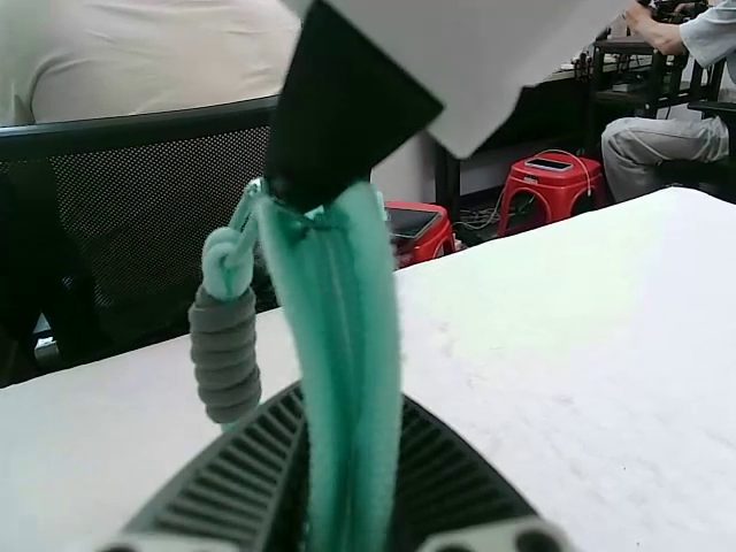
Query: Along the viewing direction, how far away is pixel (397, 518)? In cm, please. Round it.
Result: 10cm
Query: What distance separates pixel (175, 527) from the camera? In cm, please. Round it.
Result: 9cm
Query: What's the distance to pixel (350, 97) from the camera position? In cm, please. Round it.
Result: 8cm
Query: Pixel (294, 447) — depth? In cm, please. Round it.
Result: 10cm
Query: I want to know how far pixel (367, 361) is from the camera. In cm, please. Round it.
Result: 10cm
